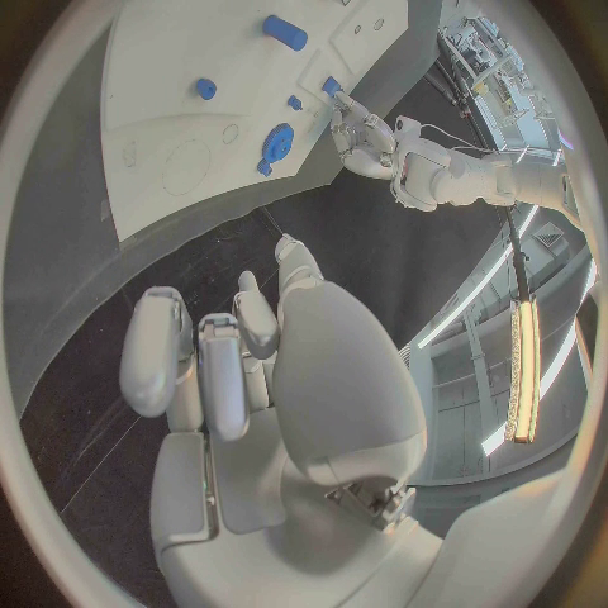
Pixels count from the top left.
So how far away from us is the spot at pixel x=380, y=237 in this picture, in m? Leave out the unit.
0.905
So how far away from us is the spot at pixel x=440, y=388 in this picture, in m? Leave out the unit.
1.970
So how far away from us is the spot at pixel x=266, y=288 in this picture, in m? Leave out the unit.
0.837
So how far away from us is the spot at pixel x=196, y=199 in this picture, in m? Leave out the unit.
0.197
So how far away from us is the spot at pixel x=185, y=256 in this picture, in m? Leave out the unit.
0.637
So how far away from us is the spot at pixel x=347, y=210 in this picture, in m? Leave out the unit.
0.901
